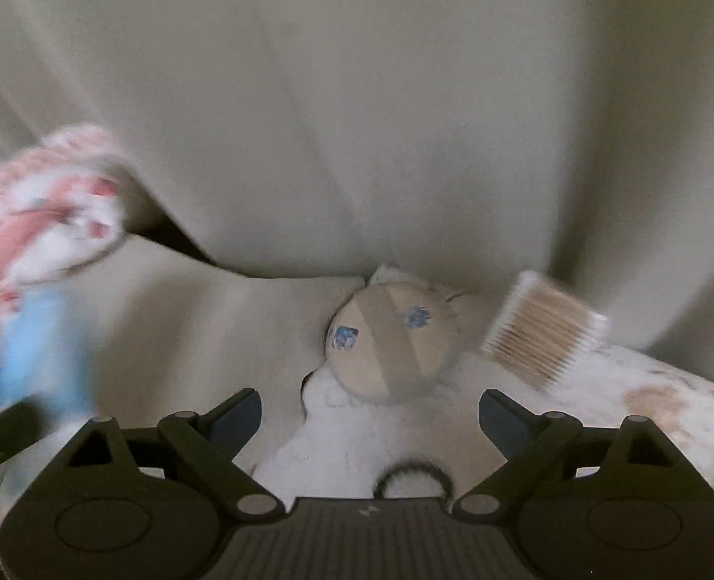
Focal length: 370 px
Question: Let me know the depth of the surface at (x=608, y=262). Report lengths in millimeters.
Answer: I'd estimate 198 mm.

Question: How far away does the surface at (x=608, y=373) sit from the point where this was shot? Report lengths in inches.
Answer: The camera is 9.7 in from the surface at (x=608, y=373).

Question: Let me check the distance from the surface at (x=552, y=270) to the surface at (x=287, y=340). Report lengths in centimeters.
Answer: Straight line: 21.0 cm.

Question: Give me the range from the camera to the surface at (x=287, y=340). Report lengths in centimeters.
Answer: About 30.0 cm from the camera.

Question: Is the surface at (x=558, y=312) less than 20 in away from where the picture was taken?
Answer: Yes.

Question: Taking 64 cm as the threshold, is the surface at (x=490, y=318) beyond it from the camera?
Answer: No.

